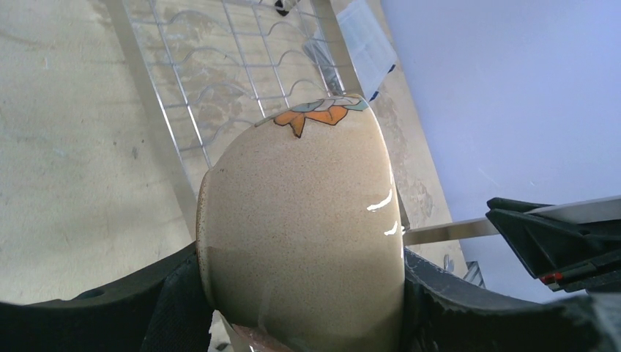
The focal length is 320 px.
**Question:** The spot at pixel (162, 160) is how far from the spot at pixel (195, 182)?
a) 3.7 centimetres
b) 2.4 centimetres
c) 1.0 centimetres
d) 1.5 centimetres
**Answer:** a

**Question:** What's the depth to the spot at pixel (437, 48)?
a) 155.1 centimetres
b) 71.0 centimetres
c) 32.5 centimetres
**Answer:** b

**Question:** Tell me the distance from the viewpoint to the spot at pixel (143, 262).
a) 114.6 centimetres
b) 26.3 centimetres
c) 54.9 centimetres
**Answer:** b

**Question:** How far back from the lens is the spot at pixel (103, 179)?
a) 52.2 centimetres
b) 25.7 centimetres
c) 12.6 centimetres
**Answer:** b

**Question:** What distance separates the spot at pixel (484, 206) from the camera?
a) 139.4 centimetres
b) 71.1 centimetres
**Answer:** b

